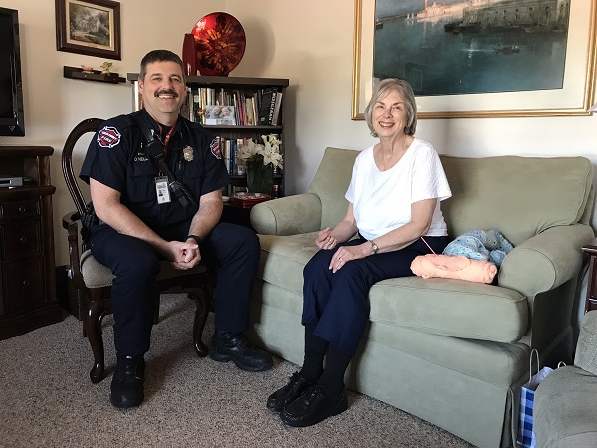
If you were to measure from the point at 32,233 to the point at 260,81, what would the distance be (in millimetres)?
1474

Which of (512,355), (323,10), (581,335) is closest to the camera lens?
(581,335)

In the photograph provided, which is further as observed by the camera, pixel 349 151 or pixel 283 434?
pixel 349 151

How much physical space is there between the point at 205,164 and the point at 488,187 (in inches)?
46.5

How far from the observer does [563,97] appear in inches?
89.0

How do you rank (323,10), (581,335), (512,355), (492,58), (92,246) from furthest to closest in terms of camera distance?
(323,10), (492,58), (92,246), (512,355), (581,335)

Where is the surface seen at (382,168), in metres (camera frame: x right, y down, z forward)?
(0.32, -0.21, 1.97)

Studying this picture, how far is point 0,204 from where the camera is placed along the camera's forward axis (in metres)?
2.30

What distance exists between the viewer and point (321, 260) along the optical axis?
6.08ft

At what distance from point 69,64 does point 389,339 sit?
7.63ft

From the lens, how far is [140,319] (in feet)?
5.95

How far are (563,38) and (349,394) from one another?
1746mm

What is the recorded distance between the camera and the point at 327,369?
1701mm

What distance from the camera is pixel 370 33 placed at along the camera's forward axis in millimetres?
2883

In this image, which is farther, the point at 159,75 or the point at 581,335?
the point at 159,75

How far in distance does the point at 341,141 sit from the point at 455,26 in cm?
92

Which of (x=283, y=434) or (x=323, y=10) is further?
(x=323, y=10)

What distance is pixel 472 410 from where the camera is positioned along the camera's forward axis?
1.57 meters

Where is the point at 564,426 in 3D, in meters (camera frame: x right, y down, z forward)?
(0.51, 0.39, 0.98)

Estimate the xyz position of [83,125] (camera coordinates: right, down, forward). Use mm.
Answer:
(-1057, -481, 2541)

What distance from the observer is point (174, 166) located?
2.11 m

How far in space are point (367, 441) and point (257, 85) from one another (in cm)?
217

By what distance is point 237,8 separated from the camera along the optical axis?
3643 millimetres
